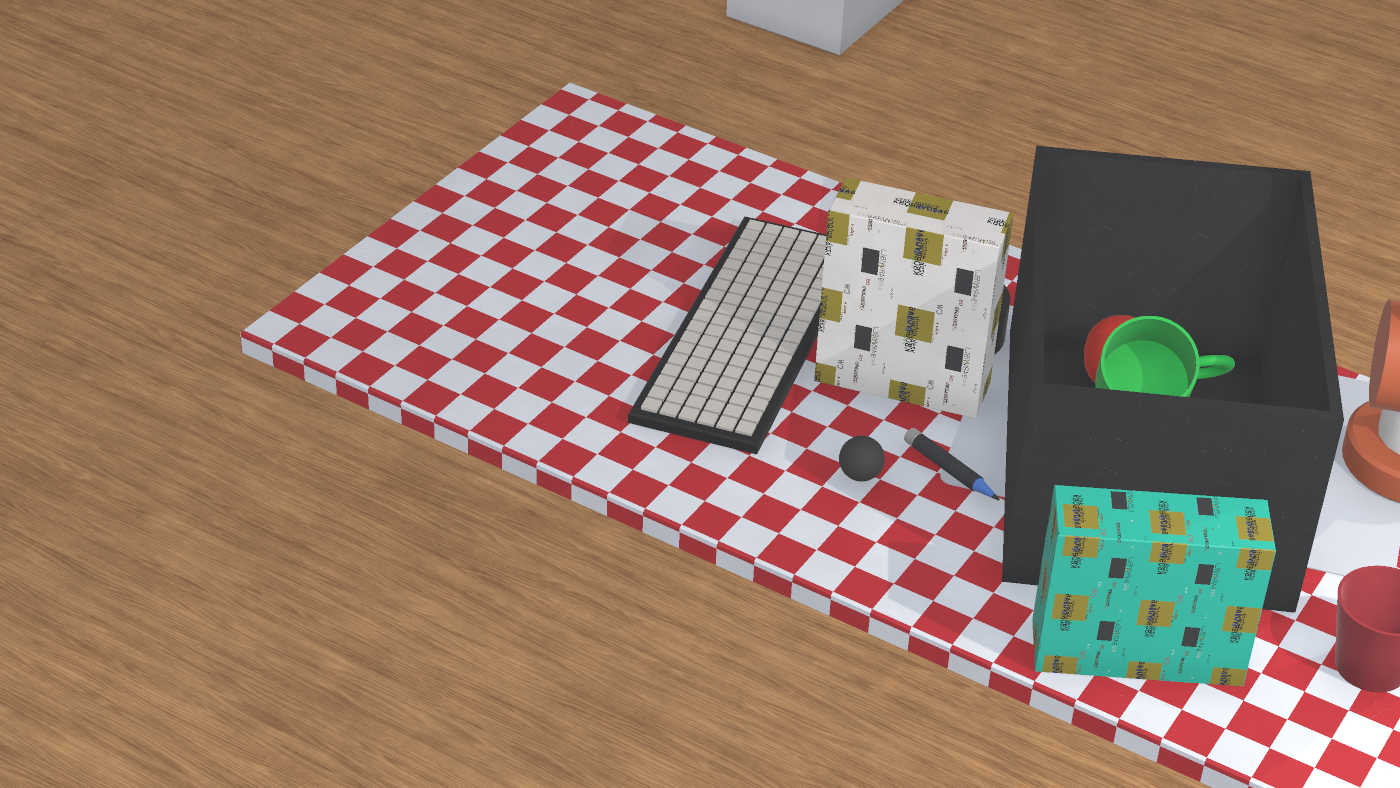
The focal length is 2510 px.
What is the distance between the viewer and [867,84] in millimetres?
4121

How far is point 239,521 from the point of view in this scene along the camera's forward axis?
322.6cm

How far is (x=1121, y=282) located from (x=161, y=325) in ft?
5.200

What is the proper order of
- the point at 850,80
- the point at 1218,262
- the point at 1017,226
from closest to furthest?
the point at 1218,262
the point at 1017,226
the point at 850,80

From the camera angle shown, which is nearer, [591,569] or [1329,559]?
[1329,559]

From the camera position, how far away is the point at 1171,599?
6.882ft

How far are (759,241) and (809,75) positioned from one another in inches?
61.60

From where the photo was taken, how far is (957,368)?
2.398 m

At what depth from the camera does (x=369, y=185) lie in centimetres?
383.7

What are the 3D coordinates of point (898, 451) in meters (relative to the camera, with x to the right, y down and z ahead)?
(0.188, 0.055, 2.386)

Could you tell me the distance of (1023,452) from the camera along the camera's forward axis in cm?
215.3

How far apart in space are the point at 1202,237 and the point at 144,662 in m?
1.378

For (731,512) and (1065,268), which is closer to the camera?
(731,512)

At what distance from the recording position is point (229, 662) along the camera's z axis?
3.026m

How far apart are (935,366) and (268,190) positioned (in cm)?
168.8

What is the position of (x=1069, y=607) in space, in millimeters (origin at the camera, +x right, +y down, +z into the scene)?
(310, 179, 2111)

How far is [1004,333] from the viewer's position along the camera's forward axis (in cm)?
251.0

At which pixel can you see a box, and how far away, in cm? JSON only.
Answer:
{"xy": [911, 296], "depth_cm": 236.5}
